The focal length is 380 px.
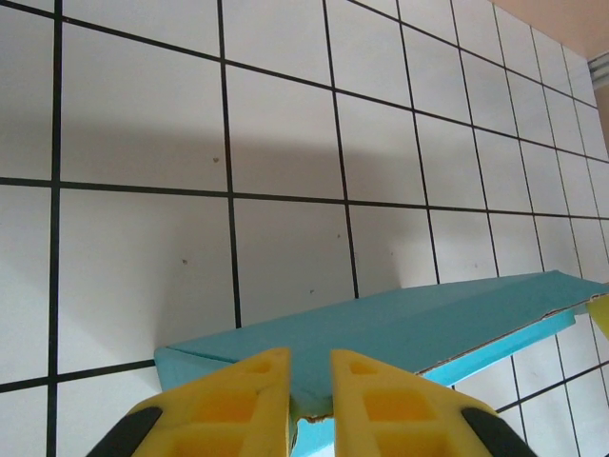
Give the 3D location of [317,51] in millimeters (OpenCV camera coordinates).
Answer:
(12, -153, 321)

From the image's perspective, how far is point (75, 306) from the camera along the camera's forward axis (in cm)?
19.6

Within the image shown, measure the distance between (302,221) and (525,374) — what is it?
0.31 metres

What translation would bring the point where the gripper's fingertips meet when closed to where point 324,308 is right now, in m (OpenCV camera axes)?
(0.014, 0.021, 0.171)

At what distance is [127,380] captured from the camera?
0.662 feet

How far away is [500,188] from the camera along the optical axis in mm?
437

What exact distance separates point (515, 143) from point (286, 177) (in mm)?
352

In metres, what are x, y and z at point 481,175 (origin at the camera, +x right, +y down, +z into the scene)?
(0.202, -0.062, 0.422)

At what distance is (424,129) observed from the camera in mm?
381

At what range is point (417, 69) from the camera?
1.289ft

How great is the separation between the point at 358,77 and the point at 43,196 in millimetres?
267

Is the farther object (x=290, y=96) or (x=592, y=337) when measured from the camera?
(x=592, y=337)

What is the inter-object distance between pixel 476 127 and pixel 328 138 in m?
0.22

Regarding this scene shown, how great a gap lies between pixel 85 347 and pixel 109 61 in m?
0.17

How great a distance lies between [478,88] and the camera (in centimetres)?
45.2

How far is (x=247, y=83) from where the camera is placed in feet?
0.91

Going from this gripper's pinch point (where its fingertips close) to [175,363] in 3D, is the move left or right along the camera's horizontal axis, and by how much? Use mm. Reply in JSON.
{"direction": "left", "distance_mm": 61}

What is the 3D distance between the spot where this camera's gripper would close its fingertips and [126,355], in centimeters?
15.1

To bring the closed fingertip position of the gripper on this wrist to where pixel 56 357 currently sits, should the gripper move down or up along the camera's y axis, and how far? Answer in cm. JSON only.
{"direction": "down", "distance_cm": 3.0}

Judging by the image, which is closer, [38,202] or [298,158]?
[38,202]

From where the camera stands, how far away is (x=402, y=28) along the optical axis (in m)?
0.39

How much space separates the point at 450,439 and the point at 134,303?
194 mm

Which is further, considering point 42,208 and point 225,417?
point 42,208

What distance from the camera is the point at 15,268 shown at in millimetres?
185

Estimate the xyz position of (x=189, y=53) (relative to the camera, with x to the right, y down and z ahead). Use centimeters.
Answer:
(-7.7, -12.1, 25.6)

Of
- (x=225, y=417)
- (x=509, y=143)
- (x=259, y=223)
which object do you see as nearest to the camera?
(x=225, y=417)

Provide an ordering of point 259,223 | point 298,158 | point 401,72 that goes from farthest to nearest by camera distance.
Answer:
point 401,72, point 298,158, point 259,223
